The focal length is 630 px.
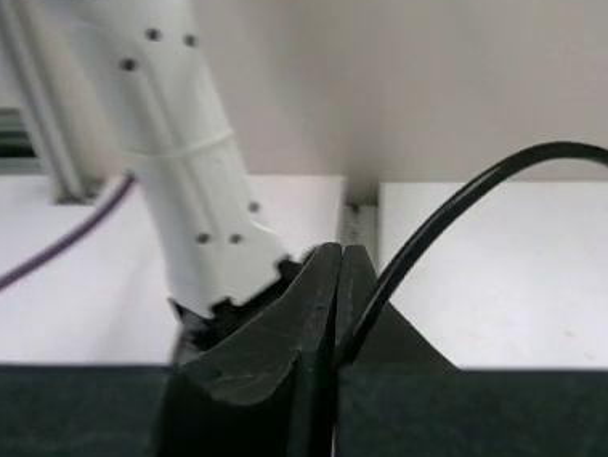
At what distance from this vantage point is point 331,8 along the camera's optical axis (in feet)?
1.869

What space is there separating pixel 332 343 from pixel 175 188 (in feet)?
0.874

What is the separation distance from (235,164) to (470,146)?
371mm

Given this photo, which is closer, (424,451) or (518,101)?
(424,451)

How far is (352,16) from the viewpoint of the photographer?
57.2cm

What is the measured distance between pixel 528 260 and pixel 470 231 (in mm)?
65

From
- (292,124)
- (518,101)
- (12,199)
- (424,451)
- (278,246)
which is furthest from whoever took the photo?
(12,199)

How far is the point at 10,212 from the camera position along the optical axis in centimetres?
70.9

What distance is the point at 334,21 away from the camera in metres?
0.577

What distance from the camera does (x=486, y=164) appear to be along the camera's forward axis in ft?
2.184

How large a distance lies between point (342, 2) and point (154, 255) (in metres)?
0.304

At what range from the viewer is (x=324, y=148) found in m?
0.677

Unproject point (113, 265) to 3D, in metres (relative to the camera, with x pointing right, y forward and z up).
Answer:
(-0.184, 0.635, -0.034)

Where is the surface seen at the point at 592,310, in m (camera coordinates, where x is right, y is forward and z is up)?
(0.252, 0.535, -0.072)

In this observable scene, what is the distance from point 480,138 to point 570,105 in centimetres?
9.7

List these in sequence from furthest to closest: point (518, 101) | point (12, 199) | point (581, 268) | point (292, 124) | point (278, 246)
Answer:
point (12, 199) → point (292, 124) → point (518, 101) → point (581, 268) → point (278, 246)

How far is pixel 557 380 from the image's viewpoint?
0.033 m

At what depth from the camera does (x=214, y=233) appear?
35.5 cm

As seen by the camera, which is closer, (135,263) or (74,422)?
(74,422)

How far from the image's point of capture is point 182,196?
1.132 ft

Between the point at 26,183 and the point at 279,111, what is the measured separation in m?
0.315

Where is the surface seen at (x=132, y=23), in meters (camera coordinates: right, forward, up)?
(-0.082, 0.304, 0.099)

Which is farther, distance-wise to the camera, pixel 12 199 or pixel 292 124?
pixel 12 199
